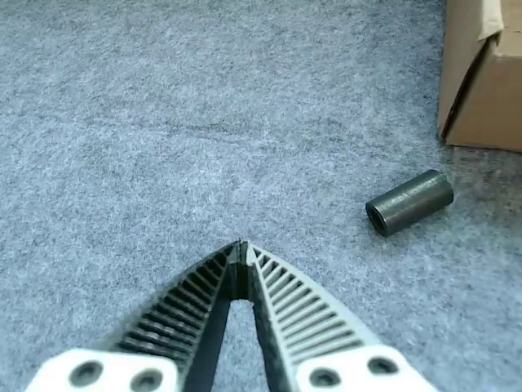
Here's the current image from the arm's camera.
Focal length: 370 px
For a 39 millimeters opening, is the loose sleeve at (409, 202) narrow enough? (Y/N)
Y

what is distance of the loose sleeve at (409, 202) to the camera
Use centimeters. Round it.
approximately 16 centimeters

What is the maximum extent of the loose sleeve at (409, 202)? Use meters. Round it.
approximately 0.04 meters

